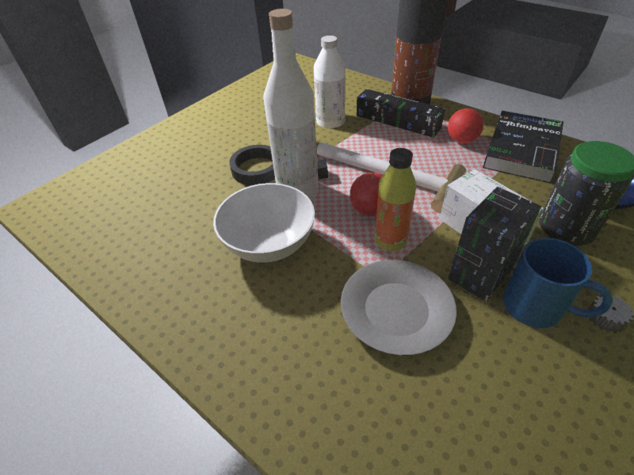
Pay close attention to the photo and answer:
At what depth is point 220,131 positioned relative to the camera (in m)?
0.917

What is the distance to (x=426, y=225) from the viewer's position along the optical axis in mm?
693

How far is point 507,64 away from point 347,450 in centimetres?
253.4

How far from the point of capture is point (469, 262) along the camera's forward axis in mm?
564

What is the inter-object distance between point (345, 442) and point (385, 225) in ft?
0.981

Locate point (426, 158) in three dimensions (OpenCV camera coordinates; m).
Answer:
(0.213, -0.153, 0.818)

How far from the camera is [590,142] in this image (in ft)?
1.958

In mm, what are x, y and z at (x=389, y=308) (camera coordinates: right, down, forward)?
(100, 98, 580)

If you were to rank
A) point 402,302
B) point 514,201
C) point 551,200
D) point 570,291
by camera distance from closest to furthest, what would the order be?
point 570,291 < point 514,201 < point 402,302 < point 551,200

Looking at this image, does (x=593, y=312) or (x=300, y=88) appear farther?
(x=300, y=88)

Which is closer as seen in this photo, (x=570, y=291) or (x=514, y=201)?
(x=570, y=291)

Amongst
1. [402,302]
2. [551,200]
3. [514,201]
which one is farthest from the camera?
[551,200]

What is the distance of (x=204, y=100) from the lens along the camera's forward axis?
101.6cm

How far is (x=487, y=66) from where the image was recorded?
2.486 m

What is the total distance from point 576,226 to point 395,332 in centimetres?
31.6

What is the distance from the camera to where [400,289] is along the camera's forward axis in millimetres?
601

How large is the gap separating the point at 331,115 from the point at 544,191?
43.5 cm

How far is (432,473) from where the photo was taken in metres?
0.442

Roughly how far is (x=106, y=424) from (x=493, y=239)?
47.54 inches

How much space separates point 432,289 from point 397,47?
0.527 m

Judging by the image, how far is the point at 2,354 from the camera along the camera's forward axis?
1389 millimetres

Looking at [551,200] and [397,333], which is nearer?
[397,333]

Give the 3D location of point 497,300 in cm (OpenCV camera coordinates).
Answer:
(25.1, 8.8, 58.6)
